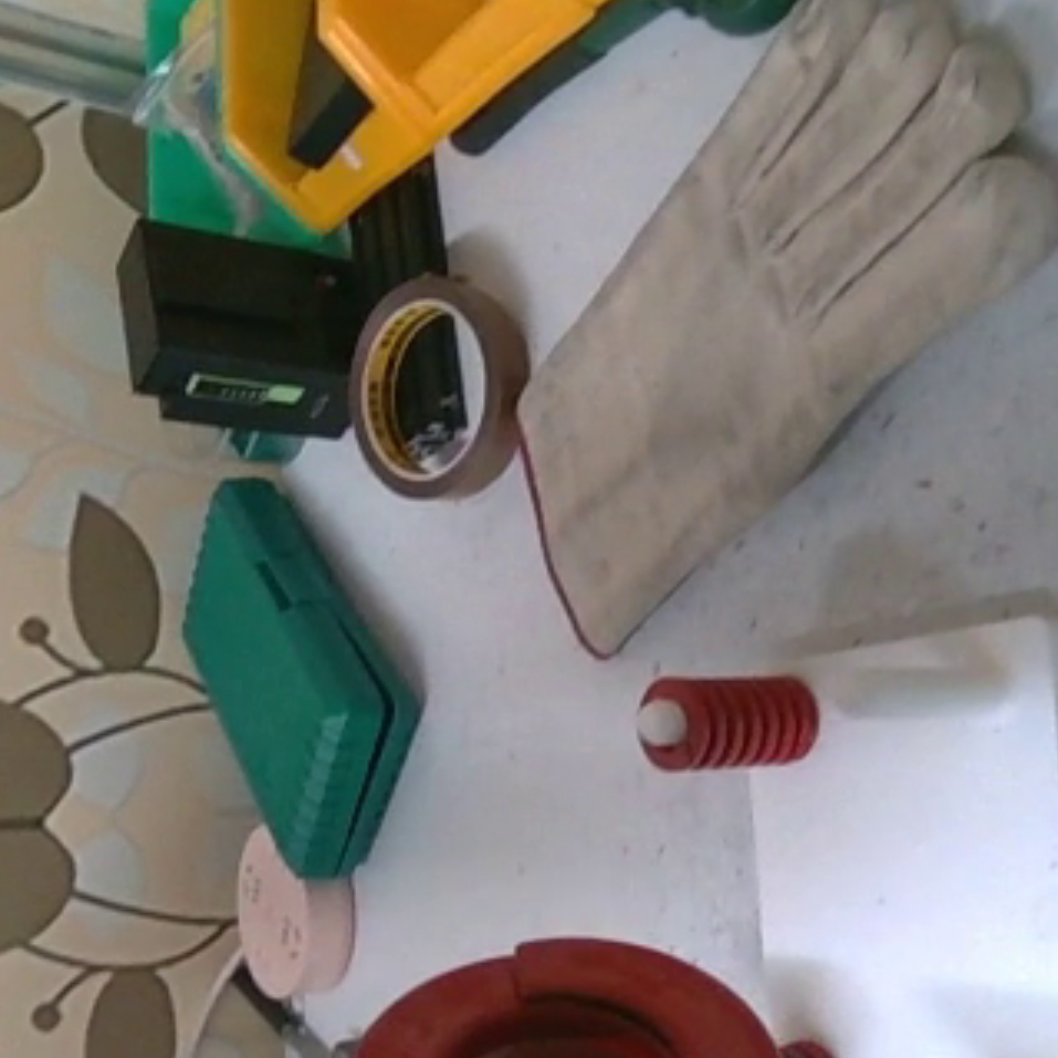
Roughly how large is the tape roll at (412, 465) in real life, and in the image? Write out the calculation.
Actual size ≈ 9.5 cm
Edge pixels: (441, 280), (441, 495)
Size in the image = 495 - 280 = 215 px
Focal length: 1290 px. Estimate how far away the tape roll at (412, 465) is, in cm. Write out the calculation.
Distance = focal length · actual size / size in the image = 1290 · 9.5 / 215 = 57.0 cm
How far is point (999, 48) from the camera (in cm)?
37.2
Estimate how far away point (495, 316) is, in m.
0.57
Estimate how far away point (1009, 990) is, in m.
0.35
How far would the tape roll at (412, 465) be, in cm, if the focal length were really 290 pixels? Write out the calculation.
Distance = focal length · actual size / size in the image = 290 · 9.5 / 215 = 12.8 cm
